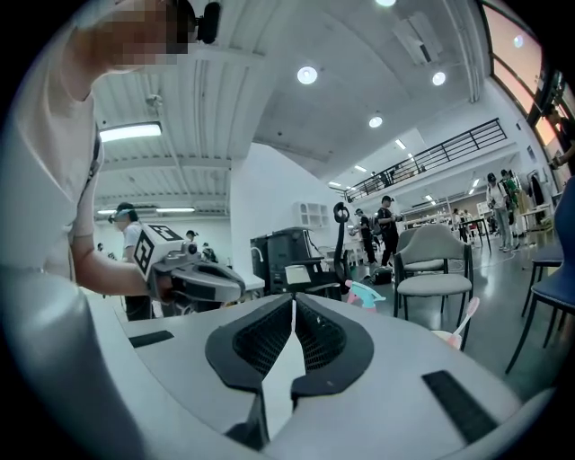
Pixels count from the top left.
**Which is the more faraway one, point column 416, row 194 or point column 234, row 252?**
point column 416, row 194

**Estimate the camera's range to point column 346, row 181. (Unit: m) Roughly is fine. Digits only.**
7.6

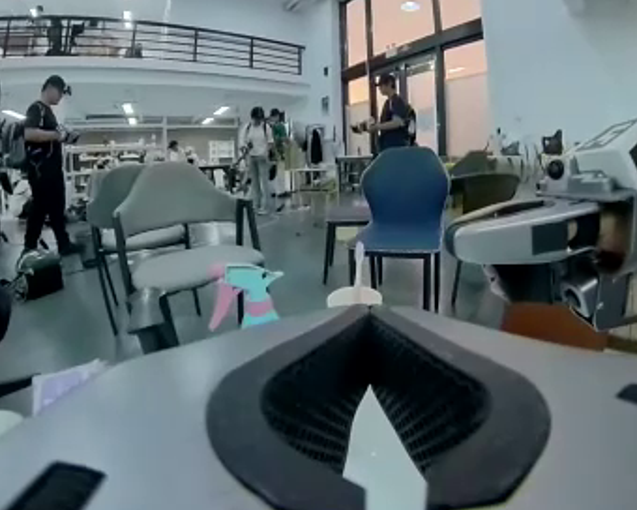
**Which is the more faraway one, point column 461, row 74 or point column 521, row 42?**
point column 461, row 74

**Estimate the camera's range to point column 529, row 160. (Unit: m) Roughly is fine. Digits only.**
2.2

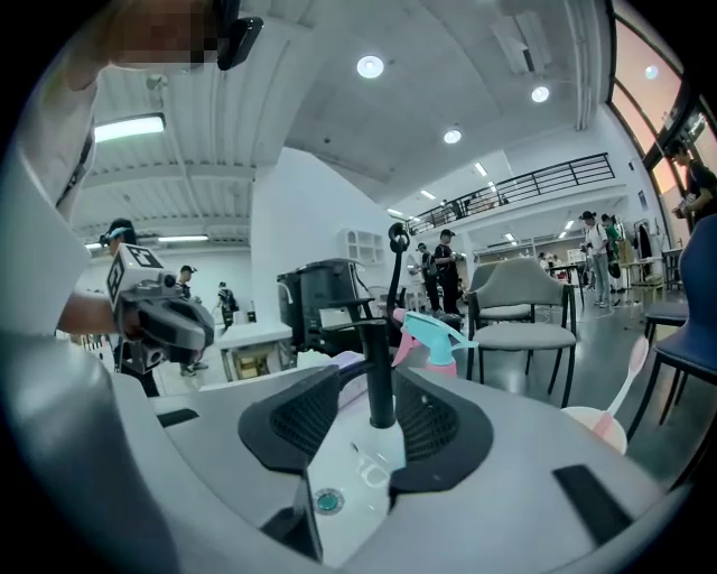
**Which is the more faraway one, point column 361, row 294 or point column 519, row 268?**
point column 361, row 294

**Estimate the camera's range to point column 354, row 290. (Unit: m) Roughly is fine. Digits only.**
1.7

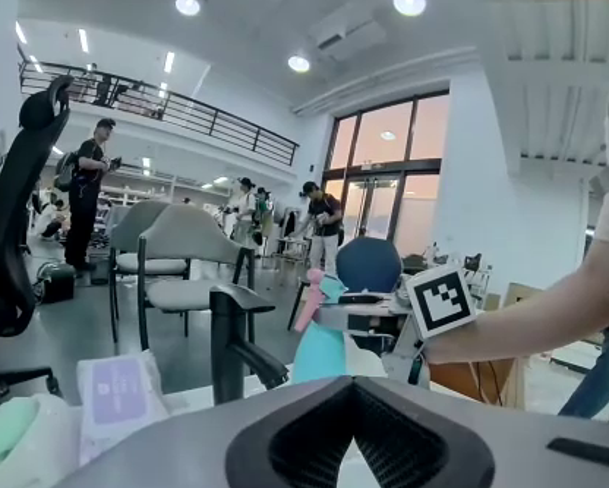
**Which is the more faraway one, point column 442, row 229 or point column 435, row 179?**
point column 435, row 179

**Estimate the camera's range to point column 420, row 131. (Unit: m) Roughly is fine. Digits only.**
4.1

